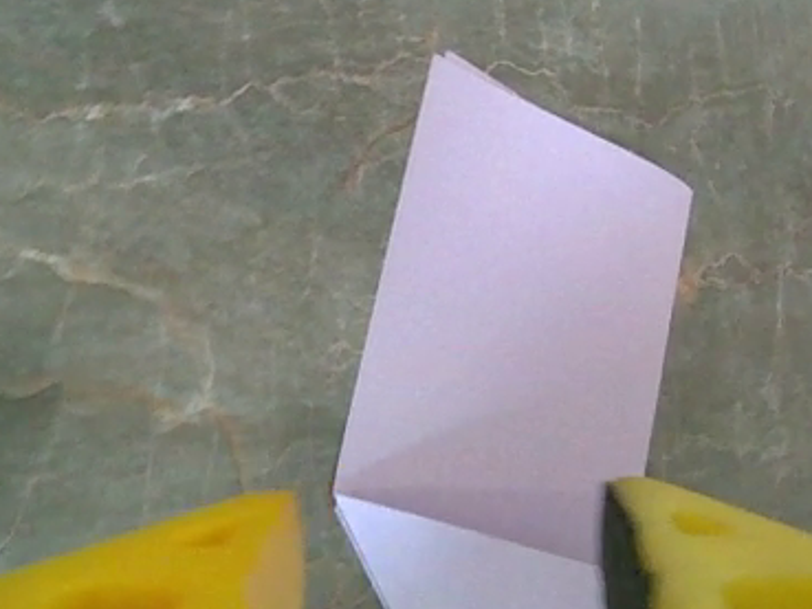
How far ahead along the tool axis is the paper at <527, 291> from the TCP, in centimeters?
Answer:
11.3 cm
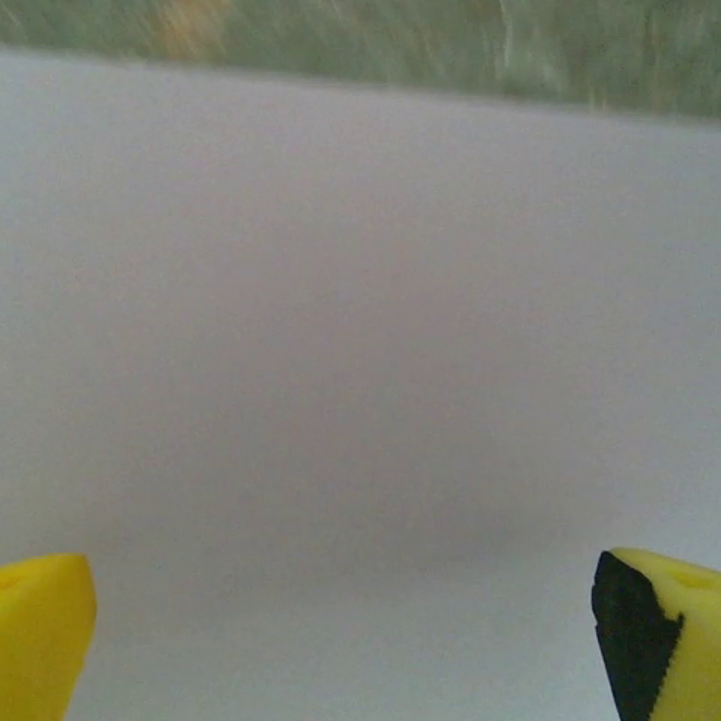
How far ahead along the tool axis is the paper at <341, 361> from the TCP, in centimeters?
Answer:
3.6 cm
